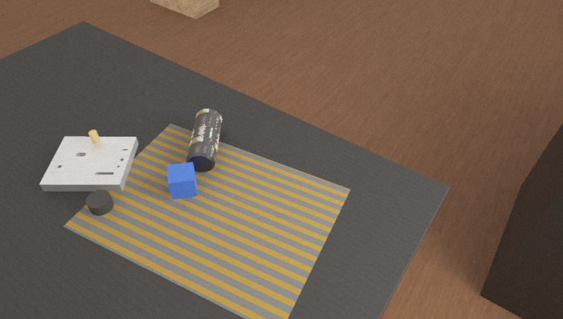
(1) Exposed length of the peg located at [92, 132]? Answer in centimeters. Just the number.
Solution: 2
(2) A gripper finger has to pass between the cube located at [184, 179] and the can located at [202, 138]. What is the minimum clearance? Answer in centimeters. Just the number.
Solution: 1
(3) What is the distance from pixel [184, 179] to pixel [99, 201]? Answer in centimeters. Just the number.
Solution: 15
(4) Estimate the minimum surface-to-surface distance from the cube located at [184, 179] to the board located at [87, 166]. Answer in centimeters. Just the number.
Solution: 9
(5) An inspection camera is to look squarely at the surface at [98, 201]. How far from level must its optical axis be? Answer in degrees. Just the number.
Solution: 90
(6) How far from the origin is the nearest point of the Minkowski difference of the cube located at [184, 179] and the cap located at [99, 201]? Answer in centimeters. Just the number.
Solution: 10
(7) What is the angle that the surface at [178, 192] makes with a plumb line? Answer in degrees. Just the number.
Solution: 0
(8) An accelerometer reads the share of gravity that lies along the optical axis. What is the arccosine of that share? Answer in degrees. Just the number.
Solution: 44
